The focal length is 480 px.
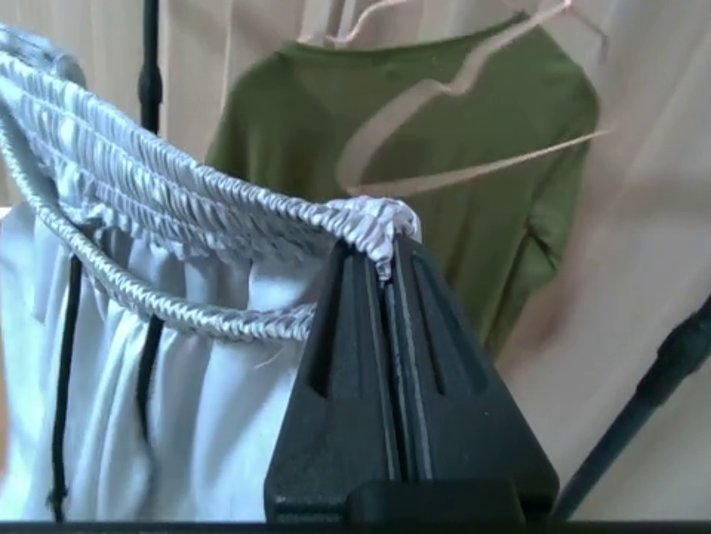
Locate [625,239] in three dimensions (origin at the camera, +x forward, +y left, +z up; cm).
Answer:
(64.1, -36.0, 3.6)

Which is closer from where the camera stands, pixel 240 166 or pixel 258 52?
pixel 240 166

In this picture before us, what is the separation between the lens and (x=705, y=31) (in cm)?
50.7

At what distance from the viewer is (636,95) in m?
0.559

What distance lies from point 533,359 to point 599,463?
0.888ft

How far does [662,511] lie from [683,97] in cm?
67.5

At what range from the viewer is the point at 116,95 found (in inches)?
33.52

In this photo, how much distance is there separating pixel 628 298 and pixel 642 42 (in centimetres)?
33.3

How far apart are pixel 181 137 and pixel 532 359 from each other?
70.4cm

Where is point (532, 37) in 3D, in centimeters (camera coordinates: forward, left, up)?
(52.5, -19.4, 25.0)

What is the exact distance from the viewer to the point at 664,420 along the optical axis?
73.9 centimetres

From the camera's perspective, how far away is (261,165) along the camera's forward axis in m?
0.479

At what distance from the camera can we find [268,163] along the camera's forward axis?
47.9 cm

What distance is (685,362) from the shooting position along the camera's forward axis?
426 mm

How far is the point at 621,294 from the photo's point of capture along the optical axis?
67.7 cm

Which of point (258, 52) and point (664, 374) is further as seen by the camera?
point (258, 52)

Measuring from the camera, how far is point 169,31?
0.750 meters

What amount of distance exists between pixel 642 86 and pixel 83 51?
0.876 m

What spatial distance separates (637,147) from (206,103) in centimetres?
63.4

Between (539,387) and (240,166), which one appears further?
(539,387)

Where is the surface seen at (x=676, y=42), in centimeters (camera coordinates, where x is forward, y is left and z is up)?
(52.1, -34.7, 24.3)
